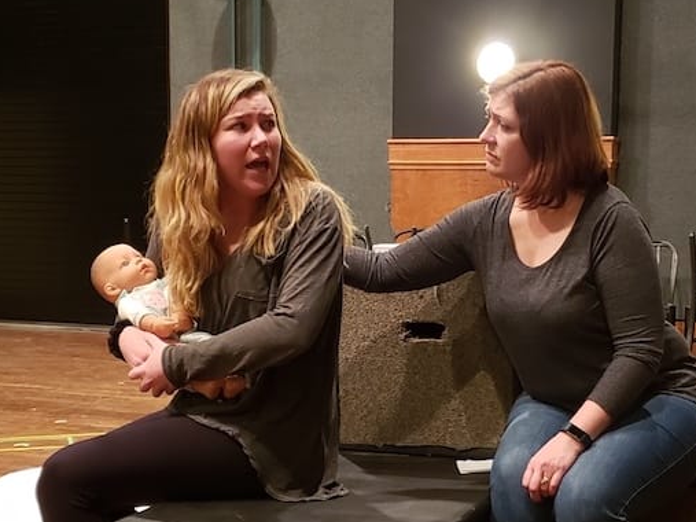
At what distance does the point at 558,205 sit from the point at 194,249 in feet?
2.32

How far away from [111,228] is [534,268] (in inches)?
247

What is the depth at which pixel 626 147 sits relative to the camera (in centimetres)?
685

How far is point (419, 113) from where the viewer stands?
698 centimetres

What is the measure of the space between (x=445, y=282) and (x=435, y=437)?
1.15 ft

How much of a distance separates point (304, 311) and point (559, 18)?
4.92 m

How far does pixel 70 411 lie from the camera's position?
5260 millimetres

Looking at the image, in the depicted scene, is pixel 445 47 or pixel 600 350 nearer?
pixel 600 350

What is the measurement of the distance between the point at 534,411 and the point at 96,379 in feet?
13.8

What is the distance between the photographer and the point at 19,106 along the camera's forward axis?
27.5 ft

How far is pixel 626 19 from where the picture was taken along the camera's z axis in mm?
6764

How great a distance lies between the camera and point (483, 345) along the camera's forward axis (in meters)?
2.53

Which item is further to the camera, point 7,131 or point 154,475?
point 7,131

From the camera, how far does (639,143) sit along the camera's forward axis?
6816mm

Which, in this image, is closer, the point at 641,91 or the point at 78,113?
the point at 641,91

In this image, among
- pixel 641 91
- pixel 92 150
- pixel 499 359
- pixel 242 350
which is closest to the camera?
pixel 242 350

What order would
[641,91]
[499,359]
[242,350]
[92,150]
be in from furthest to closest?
[92,150] > [641,91] > [499,359] > [242,350]

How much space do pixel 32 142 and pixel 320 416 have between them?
21.7 feet

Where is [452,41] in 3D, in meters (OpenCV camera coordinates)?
(0.61, -1.29, 6.83)

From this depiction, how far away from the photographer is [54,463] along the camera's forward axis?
83.6 inches

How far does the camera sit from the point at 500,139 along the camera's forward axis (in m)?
2.26

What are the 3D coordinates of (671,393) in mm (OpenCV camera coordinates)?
(623, 254, 2247)

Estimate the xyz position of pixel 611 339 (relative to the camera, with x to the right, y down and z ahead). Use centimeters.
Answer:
(50, 15, 221)
